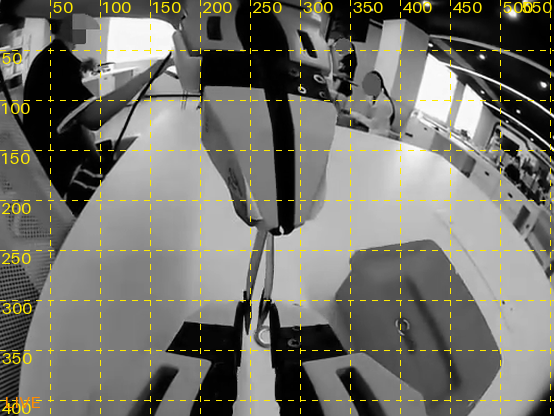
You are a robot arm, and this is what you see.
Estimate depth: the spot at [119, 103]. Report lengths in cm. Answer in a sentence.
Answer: The z-distance from the camera to the spot at [119, 103] is 46.4 centimeters.
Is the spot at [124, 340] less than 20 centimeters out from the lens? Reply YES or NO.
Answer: YES
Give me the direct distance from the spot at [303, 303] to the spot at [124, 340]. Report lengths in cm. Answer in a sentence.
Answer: The estimated distance from the spot at [124, 340] to the spot at [303, 303] is 14.7 centimeters.
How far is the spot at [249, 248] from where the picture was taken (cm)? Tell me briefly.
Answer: The camera depth at the spot at [249, 248] is 21.4 centimeters.
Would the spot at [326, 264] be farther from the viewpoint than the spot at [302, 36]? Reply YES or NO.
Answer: YES
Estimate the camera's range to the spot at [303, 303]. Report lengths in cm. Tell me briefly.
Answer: The spot at [303, 303] is at a depth of 17.6 centimeters.
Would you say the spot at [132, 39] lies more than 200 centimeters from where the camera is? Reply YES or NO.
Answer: YES
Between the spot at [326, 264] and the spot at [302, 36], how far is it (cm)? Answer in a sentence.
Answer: A straight line from the spot at [302, 36] to the spot at [326, 264] would be 19.6 centimeters long.
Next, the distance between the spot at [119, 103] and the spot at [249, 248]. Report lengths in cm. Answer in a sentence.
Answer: A straight line from the spot at [119, 103] to the spot at [249, 248] would be 59.3 centimeters long.
